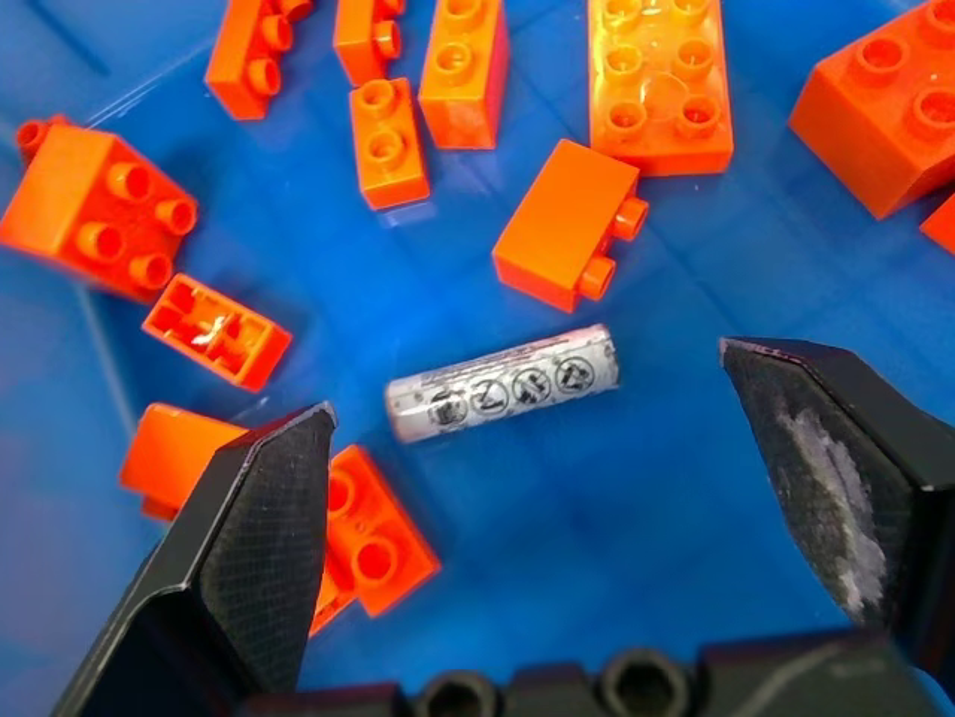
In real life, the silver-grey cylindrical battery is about 50 mm long.
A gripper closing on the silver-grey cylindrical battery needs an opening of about 14 mm.
